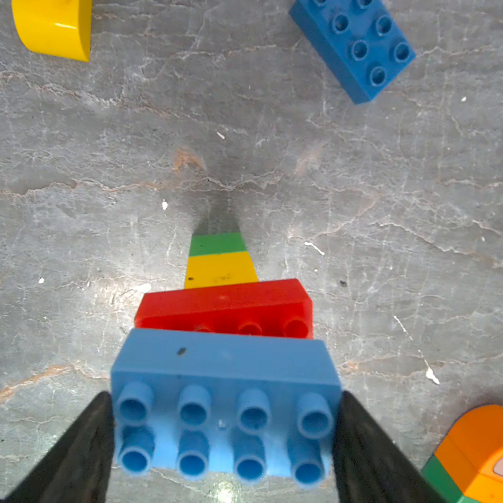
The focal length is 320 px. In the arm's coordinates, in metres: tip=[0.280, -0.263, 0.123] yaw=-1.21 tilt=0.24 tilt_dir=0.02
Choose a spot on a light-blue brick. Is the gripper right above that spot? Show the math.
Light-blue brick: at (225, 363)
Going straight down, the gripper lands at: (223, 403)
Gap right in the image ~ 0.000 m
Gap up in the image ~ 0.015 m
Image right, in the arm's axes = (cos(yaw), sin(yaw)) = (cos(-1.21), sin(-1.21)) = (0.353, -0.936)
Image up, in the arm's axes = (-sin(yaw), cos(yaw)) = (0.936, 0.353)
Move = gap right * image right + gap up * image up = 0.000 * (0.353, -0.936) + 0.015 * (0.936, 0.353) = (0.014, 0.005) m
Target = tip + move = (0.280, -0.263) + (0.014, 0.005) = (0.294, -0.258) m
Distance to move = sqrt(0.014**2 + 0.005**2) = 0.015 m
Lined up (within 0.02 m)? 0.015 < 0.02, so yes
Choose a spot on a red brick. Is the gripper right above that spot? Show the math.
Red brick: at (225, 304)
Going straight down, the gripper lands at: (223, 403)
Gap right in the image ~ 0.002 m
Gap up in the image ~ 0.017 m
Image right, in the arm's axes = (cos(yaw), sin(yaw)) = (cos(-1.21), sin(-1.21)) = (0.353, -0.936)
Image up, in the arm's axes = (-sin(yaw), cos(yaw)) = (0.936, 0.353)
Move = gap right * image right + gap up * image up = 0.002 * (0.353, -0.936) + 0.017 * (0.936, 0.353) = (0.017, 0.004) m
Target = tip + move = (0.280, -0.263) + (0.017, 0.004) = (0.297, -0.259) m
Distance to move = sqrt(0.017**2 + 0.004**2) = 0.017 m
Lined up (within 0.02 m)? 0.017 < 0.02, so yes
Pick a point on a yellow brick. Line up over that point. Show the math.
Yellow brick: at (220, 269)
Going straight down, the gripper lands at: (223, 403)
Gap right in the image ~ 0.004 m
Gap up in the image ~ 0.016 m
Image right, in the arm's axes = (cos(yaw), sin(yaw)) = (cos(-1.21), sin(-1.21)) = (0.353, -0.936)
Image up, in the arm's axes = (-sin(yaw), cos(yaw)) = (0.936, 0.353)
Move = gap right * image right + gap up * image up = 0.004 * (0.353, -0.936) + 0.016 * (0.936, 0.353) = (0.016, 0.002) m
Target = tip + move = (0.280, -0.263) + (0.016, 0.002) = (0.296, -0.261) m
Distance to move = sqrt(0.016**2 + 0.002**2) = 0.016 m
Lined up before moving (within 0.02 m)? 0.016 < 0.02, so yes
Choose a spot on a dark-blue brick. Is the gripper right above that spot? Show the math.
Dark-blue brick: at (353, 24)
Going straight down, the gripper lands at: (223, 403)
Gap right in the image ~ 0.075 m
Gap up in the image ~ 0.127 m
Image right, in the arm's axes = (cos(yaw), sin(yaw)) = (cos(-1.21), sin(-1.21)) = (0.353, -0.936)
Image up, in the arm's axes = (-sin(yaw), cos(yaw)) = (0.936, 0.353)
Move = gap right * image right + gap up * image up = 0.075 * (0.353, -0.936) + 0.127 * (0.936, 0.353) = (0.145, -0.025) m
Target = tip + move = (0.280, -0.263) + (0.145, -0.025) = (0.425, -0.288) m
Distance to move = sqrt(0.145**2 + (-0.025)**2) = 0.147 m
Lined up (within 0.02 m)? 0.147 >= 0.02, so no
